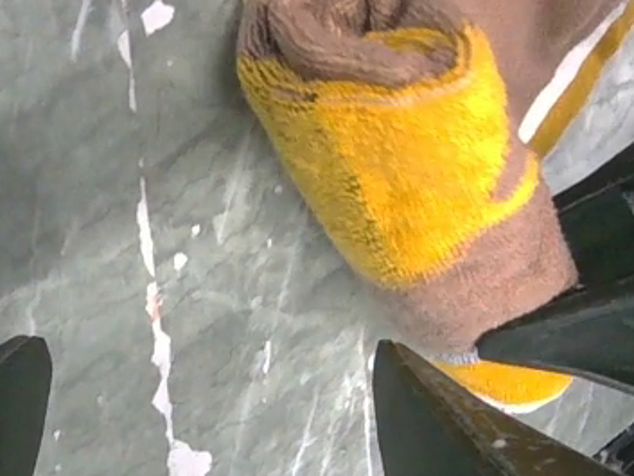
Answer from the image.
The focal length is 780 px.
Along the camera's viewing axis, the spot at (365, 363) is 10in out.
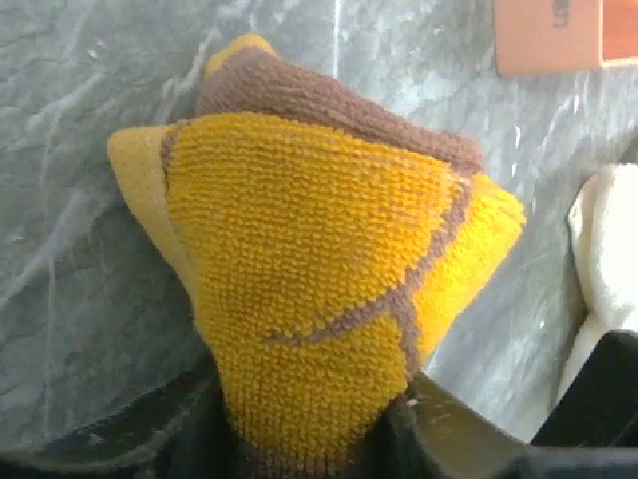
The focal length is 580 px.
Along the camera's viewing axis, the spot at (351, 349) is 4in out.
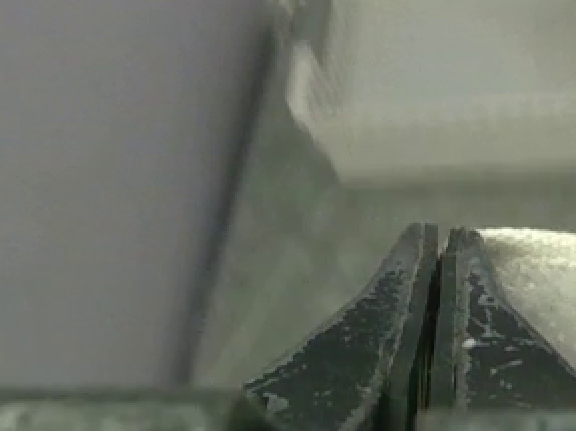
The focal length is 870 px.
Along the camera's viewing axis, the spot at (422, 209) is 24in out.
